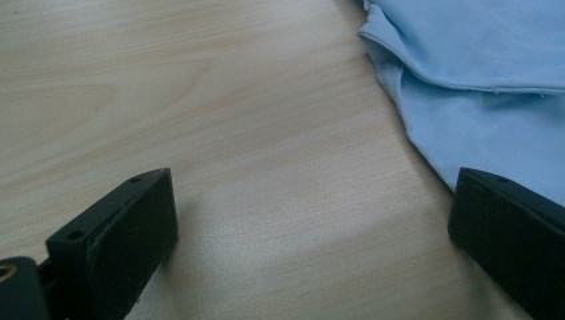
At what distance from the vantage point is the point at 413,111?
11.6cm

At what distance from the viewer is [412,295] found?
0.09 metres

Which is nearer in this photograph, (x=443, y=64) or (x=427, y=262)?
(x=427, y=262)

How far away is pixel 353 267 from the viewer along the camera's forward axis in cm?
9.4

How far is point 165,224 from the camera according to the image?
81mm

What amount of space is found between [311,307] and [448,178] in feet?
0.22

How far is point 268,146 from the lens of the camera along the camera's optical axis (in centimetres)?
11.5

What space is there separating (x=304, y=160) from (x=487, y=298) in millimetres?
73

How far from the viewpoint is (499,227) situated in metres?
0.07

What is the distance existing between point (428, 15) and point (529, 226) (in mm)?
101

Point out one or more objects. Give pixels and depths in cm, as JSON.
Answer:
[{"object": "shirt", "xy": [493, 60], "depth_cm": 11.8}]

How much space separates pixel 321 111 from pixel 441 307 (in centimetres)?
8.1

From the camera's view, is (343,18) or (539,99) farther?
(343,18)

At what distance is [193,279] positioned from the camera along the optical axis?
9.3 centimetres

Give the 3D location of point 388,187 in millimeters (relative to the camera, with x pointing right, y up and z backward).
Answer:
(39, -10, -106)

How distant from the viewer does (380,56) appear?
12.5 cm

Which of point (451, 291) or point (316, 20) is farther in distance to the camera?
point (316, 20)

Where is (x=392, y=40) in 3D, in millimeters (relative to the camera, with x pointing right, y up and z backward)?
(45, 49, -119)
